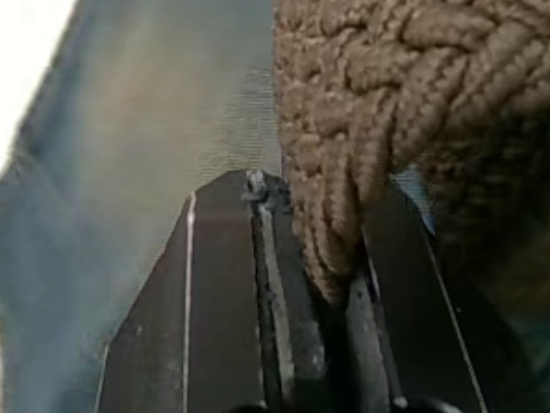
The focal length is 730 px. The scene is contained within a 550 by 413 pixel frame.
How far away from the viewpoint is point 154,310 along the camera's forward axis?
65 millimetres

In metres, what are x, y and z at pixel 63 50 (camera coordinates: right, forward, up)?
(-0.104, 0.355, 0.076)

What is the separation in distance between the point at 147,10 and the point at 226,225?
244mm

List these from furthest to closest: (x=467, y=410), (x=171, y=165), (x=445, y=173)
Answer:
(x=171, y=165), (x=445, y=173), (x=467, y=410)

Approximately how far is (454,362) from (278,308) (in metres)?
0.015

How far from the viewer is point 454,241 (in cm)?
9.3

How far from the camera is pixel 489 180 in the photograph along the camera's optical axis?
89 millimetres

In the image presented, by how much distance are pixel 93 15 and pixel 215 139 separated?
0.132 metres

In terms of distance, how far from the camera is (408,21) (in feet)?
0.209

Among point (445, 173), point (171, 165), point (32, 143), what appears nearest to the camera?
point (445, 173)

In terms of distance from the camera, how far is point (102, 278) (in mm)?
280

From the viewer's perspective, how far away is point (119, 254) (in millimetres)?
273

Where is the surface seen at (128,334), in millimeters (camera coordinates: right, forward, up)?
(-13, 64, -11)

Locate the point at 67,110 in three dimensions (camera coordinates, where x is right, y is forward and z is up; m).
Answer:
(-0.097, 0.339, 0.045)

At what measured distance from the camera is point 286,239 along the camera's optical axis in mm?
72

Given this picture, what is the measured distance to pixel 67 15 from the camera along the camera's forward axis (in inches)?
15.01

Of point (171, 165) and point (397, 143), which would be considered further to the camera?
point (171, 165)

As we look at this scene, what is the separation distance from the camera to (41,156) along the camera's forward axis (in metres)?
0.352

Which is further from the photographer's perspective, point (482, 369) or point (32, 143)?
point (32, 143)

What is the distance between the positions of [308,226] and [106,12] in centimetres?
28.2

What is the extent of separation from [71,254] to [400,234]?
25.5 cm

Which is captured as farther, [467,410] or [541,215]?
[541,215]
